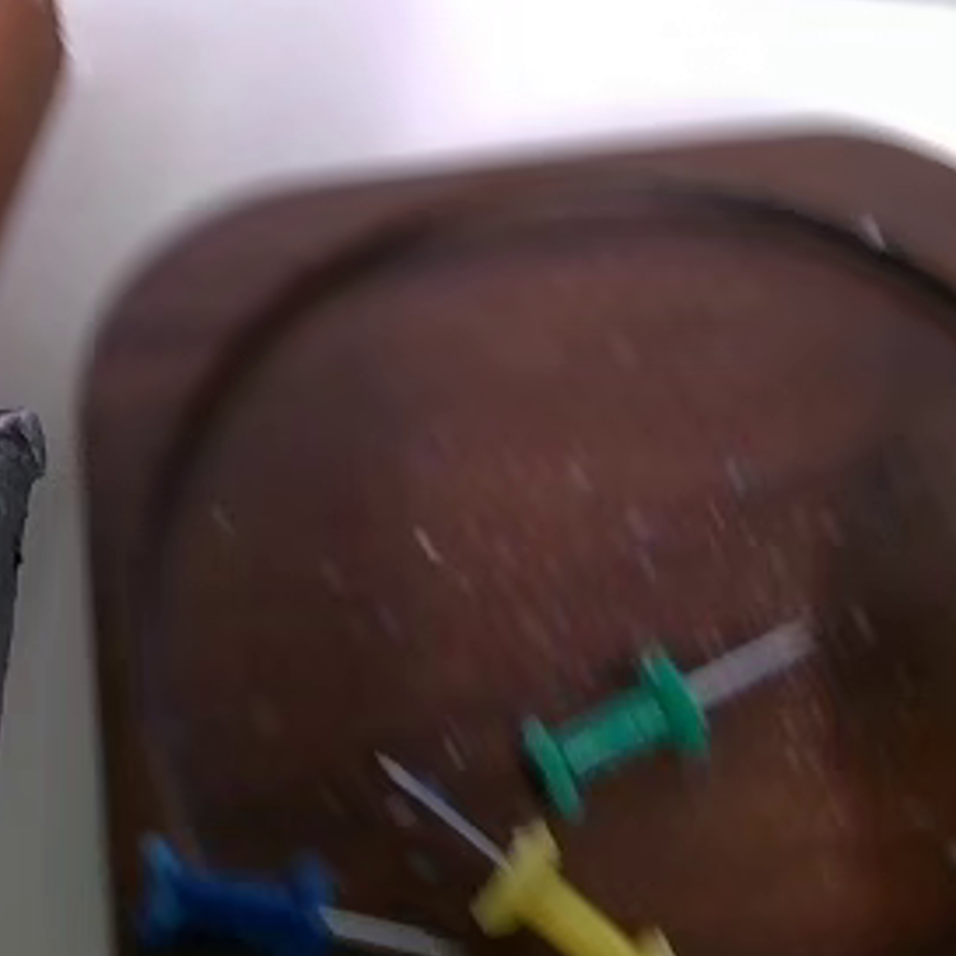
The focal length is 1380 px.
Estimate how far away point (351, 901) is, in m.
0.111
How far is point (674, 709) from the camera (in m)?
0.120
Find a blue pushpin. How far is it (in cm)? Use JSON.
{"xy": [285, 922], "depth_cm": 10.7}
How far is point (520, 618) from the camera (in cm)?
12.5
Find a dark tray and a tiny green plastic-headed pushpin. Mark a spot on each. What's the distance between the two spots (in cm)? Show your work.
Dark tray: at (446, 439), depth ≈ 13.4 cm
Tiny green plastic-headed pushpin: at (663, 712), depth ≈ 12.0 cm
Offset across the image ≈ 2.9 cm
Depth offset = 13.4 - 12.0 = 1.4 cm
Distance = √(offset across the image² + depth offset²) = √(2.9² + 1.4²) = 3.2 cm
